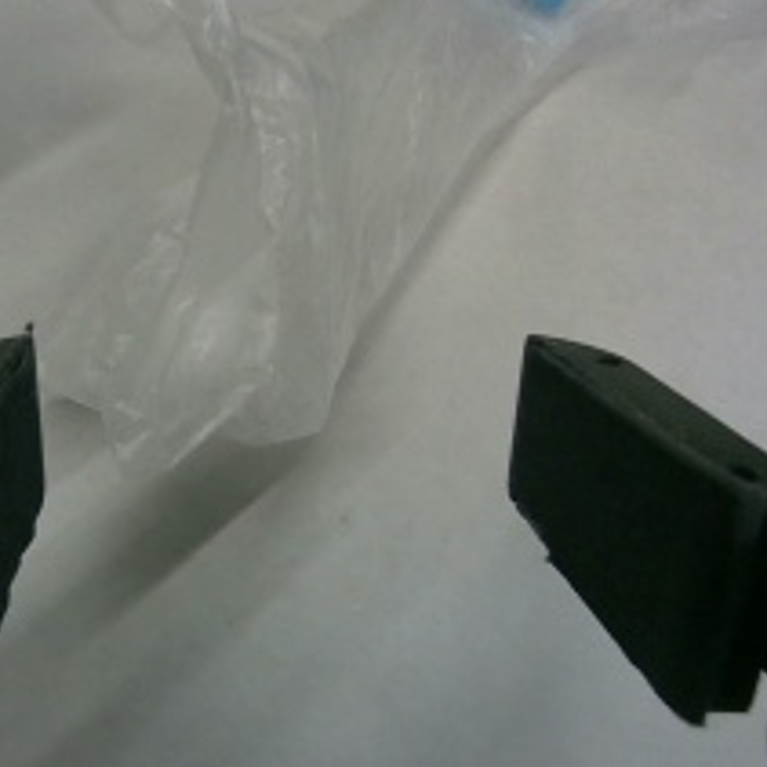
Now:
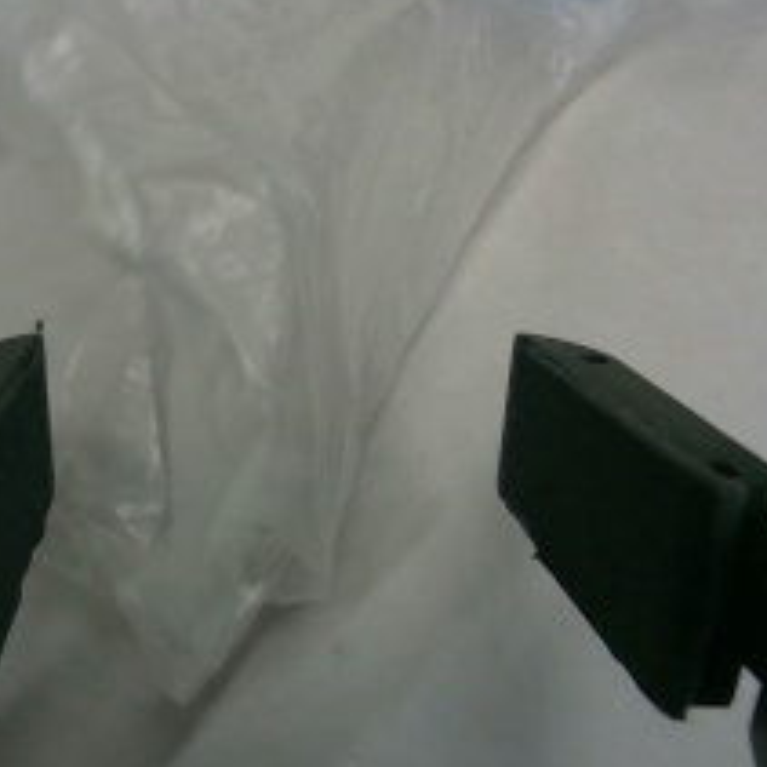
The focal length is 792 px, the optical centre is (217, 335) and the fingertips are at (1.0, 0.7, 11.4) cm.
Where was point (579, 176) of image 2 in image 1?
[541, 160]
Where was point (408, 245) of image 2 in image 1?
[399, 207]
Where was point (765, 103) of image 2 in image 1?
[694, 110]
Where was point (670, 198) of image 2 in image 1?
[617, 182]
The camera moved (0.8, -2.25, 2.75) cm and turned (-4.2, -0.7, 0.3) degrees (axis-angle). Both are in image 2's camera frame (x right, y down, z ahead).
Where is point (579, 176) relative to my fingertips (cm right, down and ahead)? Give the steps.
Same point in image 1: (541, 160)
Lens distortion: small
Without the rotation = (541, 160) rotated by (4.2, 0.7, -0.3) degrees = (558, 95)
Parallax in y = 95 - 176 = -81 px
Pixels from centre = 95 - 335 = -240 px
Depth = (focal length · move down - pixels from centre · move ahead) / parallax = (792 · (-2.25) - (-240) · 2.75) / (-81) = (-1782 - (-660)) / (-81) = -1122 / (-81) = 13.9 cm
Right of the camera = (x - centre x) · depth / focal length = (579 - 217) · 13.9 / 792 = 6.4 cm
Down from the camera = (y - centre y) · depth / focal length = (176 - 335) · 13.9 / 792 = -2.8 cm
From the fingertips = (right, down, depth) - fingertips = (6.4, -2.8, 13.9) - (1.0, 0.7, 11.4) = (5.4, -3.5, 2.5) cm
Would closing now pinch that exact spot? no
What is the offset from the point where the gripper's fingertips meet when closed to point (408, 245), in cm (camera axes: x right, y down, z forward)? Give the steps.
Same point in image 1: (399, 207)
Lens distortion: small
Without the rotation = (399, 207) rotated by (4.2, 0.7, -0.3) degrees = (411, 145)
Parallax in y = 145 - 245 = -100 px
Pixels from centre = 145 - 335 = -190 px
Depth = (focal length · move down - pixels from centre · move ahead) / parallax = (792 · (-2.25) - (-190) · 2.75) / (-100) = (-1782 - (-522.5)) / (-100) = -1259.5 / (-100) = 12.6 cm
Right of the camera = (x - centre x) · depth / focal length = (408 - 217) · 12.6 / 792 = 3.0 cm
Down from the camera = (y - centre y) · depth / focal length = (245 - 335) · 12.6 / 792 = -1.4 cm
From the fingertips = (right, down, depth) - fingertips = (3.0, -1.4, 12.6) - (1.0, 0.7, 11.4) = (2.0, -2.1, 1.2) cm
Would closing now pinch that exact spot? no
